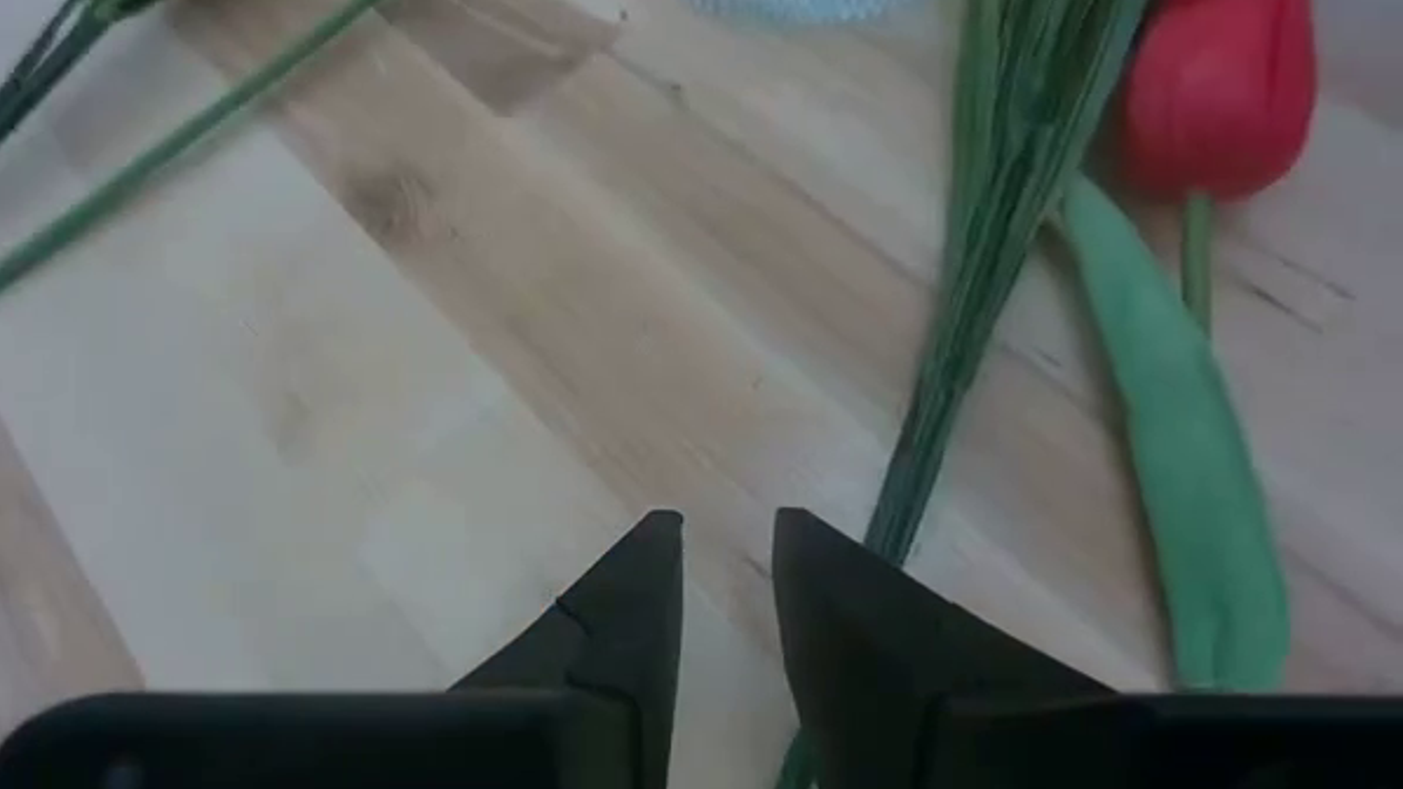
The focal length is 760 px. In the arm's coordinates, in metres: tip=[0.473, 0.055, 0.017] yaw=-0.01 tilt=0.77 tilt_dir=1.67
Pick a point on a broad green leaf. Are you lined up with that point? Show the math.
Broad green leaf: at (1160, 426)
Spot straight below the gripper: (730, 575)
Offset right in the picture ≈ 0.077 m
Offset up in the picture ≈ 0.023 m
Picture right, in the arm's axes = (cos(yaw), sin(yaw)) = (cos(-0.01), sin(-0.01)) = (1.000, -0.010)
Picture up, in the arm's axes = (-sin(yaw), cos(yaw)) = (0.010, 1.000)
Move = offset right × picture right + offset up × picture up = 0.077 × (1.000, -0.010) + 0.023 × (0.010, 1.000) = (0.077, 0.022) m
Target = tip + move = (0.473, 0.055) + (0.077, 0.022) = (0.550, 0.077) m
Length of the move = √(0.077² + 0.022²) = 0.080 m
Lined up (within 0.02 m)? 0.080 ≥ 0.02, so no
